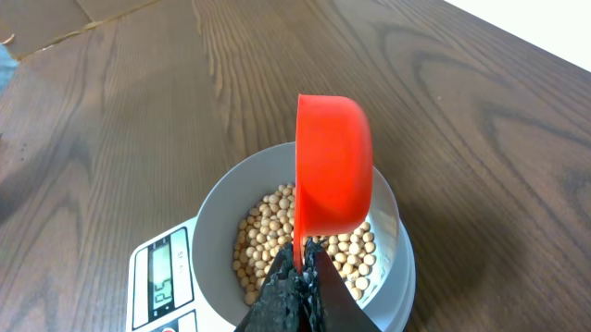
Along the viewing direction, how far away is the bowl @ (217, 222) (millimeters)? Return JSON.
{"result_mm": 200}
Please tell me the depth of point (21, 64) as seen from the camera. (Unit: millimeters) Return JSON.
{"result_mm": 717}
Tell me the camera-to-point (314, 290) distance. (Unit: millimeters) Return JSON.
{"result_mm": 69}
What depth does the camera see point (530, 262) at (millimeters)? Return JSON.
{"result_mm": 202}
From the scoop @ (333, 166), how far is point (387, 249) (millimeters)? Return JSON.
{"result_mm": 84}
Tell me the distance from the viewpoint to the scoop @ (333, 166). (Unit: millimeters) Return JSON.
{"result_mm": 99}
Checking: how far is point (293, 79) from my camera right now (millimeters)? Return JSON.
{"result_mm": 397}
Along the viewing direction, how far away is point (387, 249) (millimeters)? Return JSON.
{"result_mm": 161}
